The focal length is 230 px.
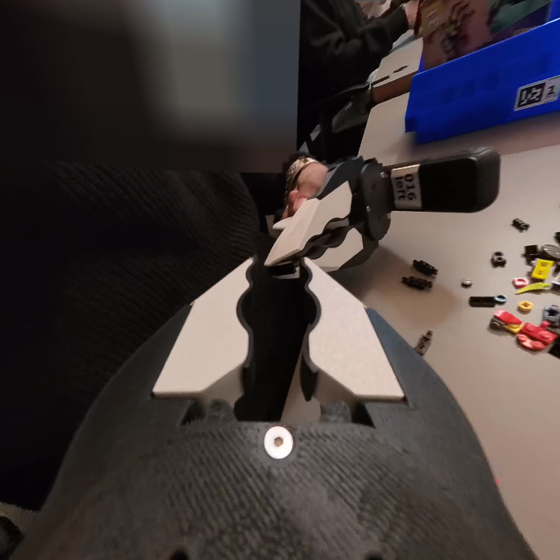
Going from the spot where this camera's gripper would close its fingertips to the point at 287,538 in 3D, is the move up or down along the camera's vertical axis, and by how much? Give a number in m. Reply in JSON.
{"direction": "down", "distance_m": 0.057}

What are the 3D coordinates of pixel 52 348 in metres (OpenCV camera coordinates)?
(-0.129, 0.039, 0.133)

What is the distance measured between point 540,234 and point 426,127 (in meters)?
0.258

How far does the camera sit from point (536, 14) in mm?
308

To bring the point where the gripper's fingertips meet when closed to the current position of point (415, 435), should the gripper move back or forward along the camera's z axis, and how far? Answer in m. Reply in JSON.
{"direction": "back", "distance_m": 0.098}

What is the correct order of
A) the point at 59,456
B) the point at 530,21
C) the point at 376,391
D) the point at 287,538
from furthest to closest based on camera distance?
the point at 530,21
the point at 59,456
the point at 376,391
the point at 287,538

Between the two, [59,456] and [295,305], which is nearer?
[59,456]

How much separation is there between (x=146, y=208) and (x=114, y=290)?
0.062m

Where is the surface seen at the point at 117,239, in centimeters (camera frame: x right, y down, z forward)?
(-10.9, -2.7, 15.8)

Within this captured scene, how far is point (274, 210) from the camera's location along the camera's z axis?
0.386 m

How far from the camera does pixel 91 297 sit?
0.478 ft

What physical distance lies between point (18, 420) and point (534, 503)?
0.922ft

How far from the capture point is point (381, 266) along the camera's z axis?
0.271m

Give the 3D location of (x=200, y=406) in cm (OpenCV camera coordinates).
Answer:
(-2.1, 3.4, 6.3)

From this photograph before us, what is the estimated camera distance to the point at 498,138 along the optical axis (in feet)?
1.073

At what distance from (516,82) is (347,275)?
13.18 inches

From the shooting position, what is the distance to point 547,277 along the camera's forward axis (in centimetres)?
19.2

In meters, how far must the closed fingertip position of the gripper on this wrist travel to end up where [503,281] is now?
0.202

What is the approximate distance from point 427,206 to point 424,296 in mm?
83

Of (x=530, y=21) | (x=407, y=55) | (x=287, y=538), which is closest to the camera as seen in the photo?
(x=287, y=538)

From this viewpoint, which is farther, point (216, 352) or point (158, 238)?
point (158, 238)

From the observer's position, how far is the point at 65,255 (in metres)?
0.137

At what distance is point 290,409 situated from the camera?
0.211 meters

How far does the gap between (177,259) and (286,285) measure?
4.81 inches

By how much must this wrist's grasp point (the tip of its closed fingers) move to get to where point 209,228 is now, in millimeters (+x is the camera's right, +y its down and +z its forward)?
(-73, -39, 92)

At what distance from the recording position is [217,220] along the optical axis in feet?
0.844

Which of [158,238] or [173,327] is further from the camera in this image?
[158,238]
